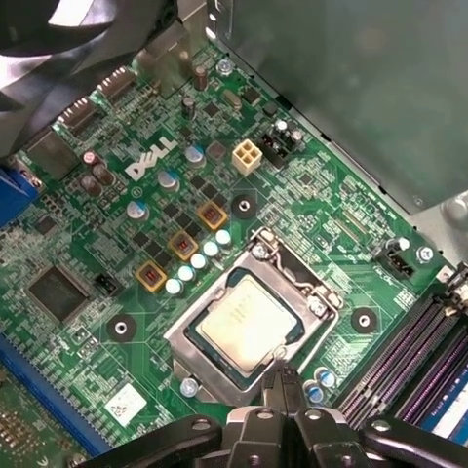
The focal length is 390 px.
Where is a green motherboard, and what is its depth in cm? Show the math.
Pixel: (78, 234)
Edges: (64, 396), (305, 127)
Apparent size = √((305 − 64)² + (396 − 127)²) = 361 px
Real size ≈ 16.1 cm
Distance from the camera = focal length × real size / apparent size = 390 × 16.1 / 361 = 17.4 cm
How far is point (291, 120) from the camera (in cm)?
19.0
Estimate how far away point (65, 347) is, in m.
0.160
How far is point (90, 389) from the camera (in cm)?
15.8
